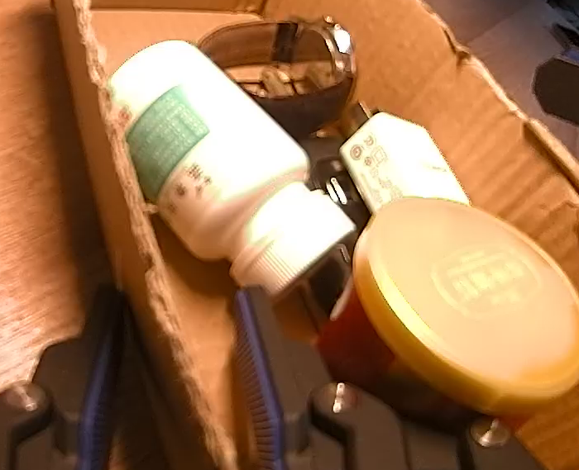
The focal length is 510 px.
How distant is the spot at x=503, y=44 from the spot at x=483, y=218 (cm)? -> Roughly 36.8 cm in a straight line.
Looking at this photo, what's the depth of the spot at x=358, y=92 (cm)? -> Estimated at 20.3 cm.
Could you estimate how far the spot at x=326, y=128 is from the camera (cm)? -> It's about 19.4 cm away.
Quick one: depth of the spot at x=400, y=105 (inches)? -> Close to 7.4 in.
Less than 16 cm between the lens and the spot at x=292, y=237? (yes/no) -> yes
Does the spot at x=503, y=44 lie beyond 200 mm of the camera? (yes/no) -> yes
